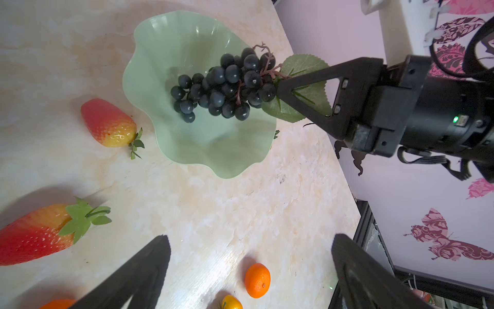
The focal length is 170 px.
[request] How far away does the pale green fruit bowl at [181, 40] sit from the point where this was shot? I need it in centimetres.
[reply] Measured from the camera, the pale green fruit bowl at [181, 40] is 24.7 centimeters away.
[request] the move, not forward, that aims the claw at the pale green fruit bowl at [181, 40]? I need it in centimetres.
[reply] In the wrist camera view, aligning the jaws with the pale green fruit bowl at [181, 40] takes a move of 9.4 centimeters left and 10.4 centimeters up.
